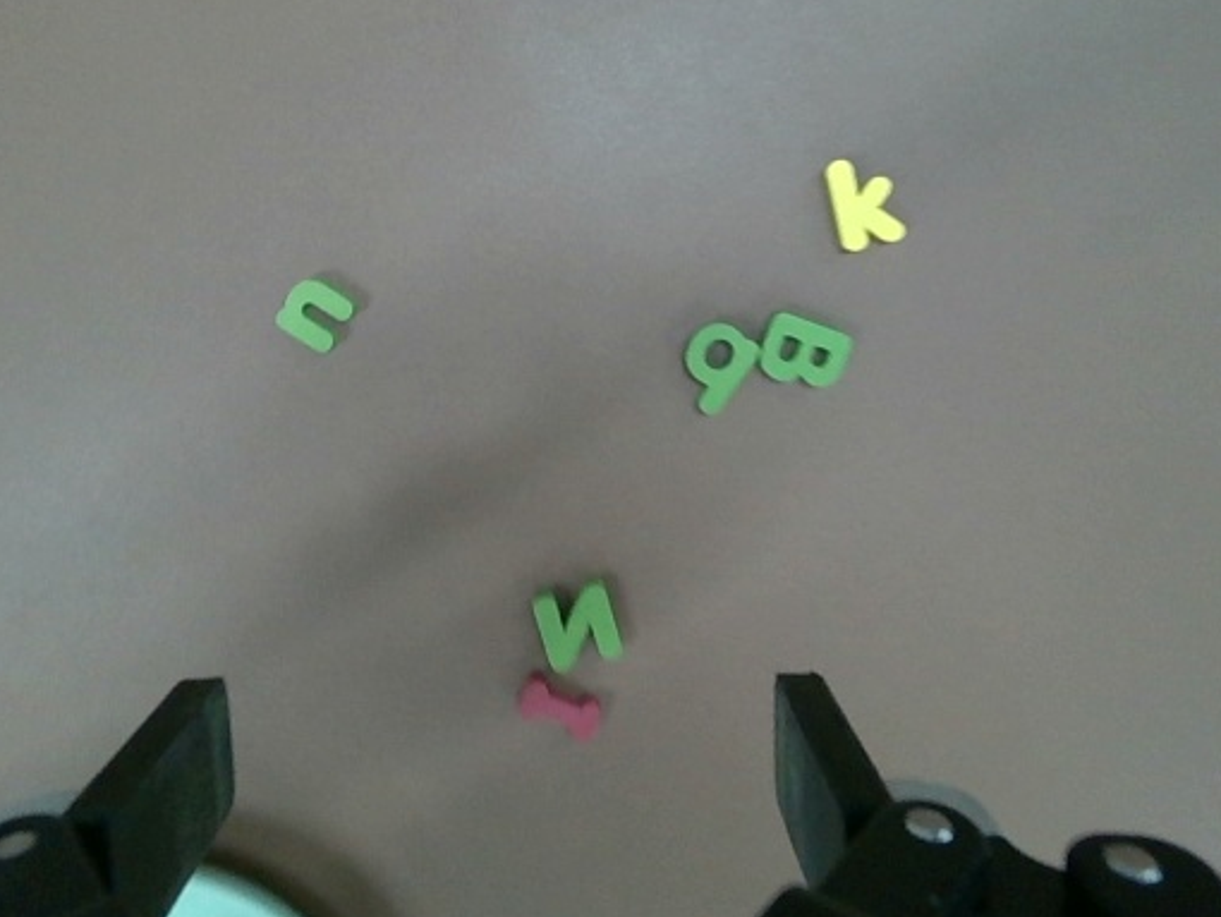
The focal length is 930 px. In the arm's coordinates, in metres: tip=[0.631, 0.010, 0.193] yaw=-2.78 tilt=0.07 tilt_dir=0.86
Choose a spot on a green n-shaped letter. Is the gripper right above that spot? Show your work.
Green n-shaped letter: at (563, 638)
Going straight down, the gripper lands at: (563, 431)
Gap right in the image ≈ 0.000 m
Gap up in the image ≈ -0.082 m
Image right, in the arm's axes = (cos(yaw), sin(yaw)) = (cos(-2.78), sin(-2.78)) = (-0.935, -0.354)
Image up, in the arm's axes = (-sin(yaw), cos(yaw)) = (0.354, -0.935)
Move = gap right · image right + gap up · image up = 0.000 · (-0.935, -0.354) + (-0.082) · (0.354, -0.935) = (-0.029, 0.077) m
Goal = tip + move = (0.631, 0.010) + (-0.029, 0.077) = (0.602, 0.087) m
Length of the move = √((-0.029)² + 0.077²) = 0.082 m
Lined up (within 0.02 m)? 0.082 ≥ 0.02, so no
